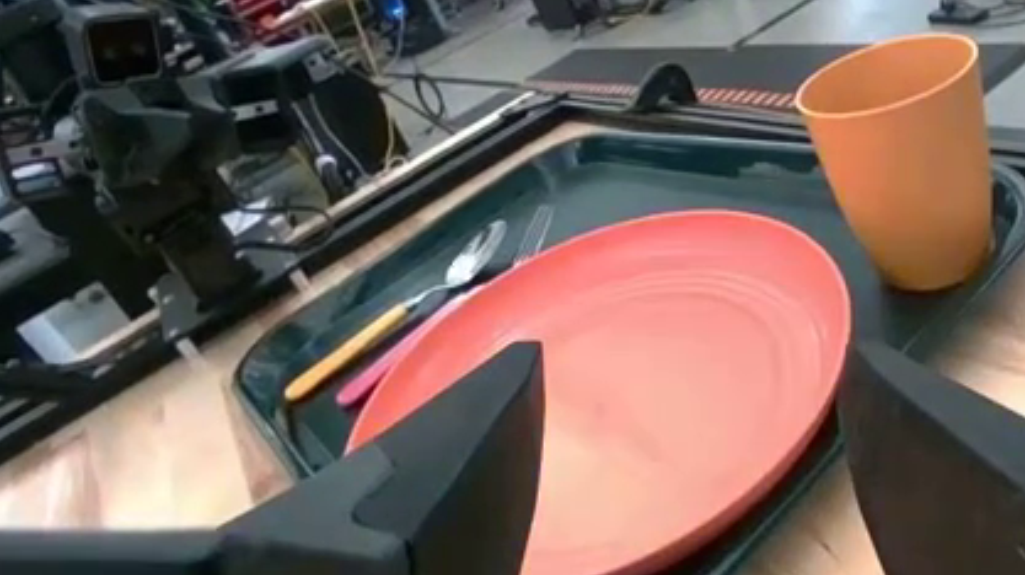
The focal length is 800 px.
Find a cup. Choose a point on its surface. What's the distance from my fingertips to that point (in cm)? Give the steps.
Where the fingertips would meet: pixel (696, 376), depth ≈ 10.9 cm
Cup: pixel (900, 190), depth ≈ 33.8 cm
Ahead = object depth - fingertip depth = 33.8 - 10.9 = 22.9 cm
Right of the fingertips ≈ 10.9 cm
Down from the fingertips ≈ -4.0 cm
Total distance = √(ahead² + right² + down²) = √(22.9² + 10.9² + (-4.0)²) = 25.7 cm
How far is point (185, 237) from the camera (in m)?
0.678
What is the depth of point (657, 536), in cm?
30.2
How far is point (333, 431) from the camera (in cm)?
47.8
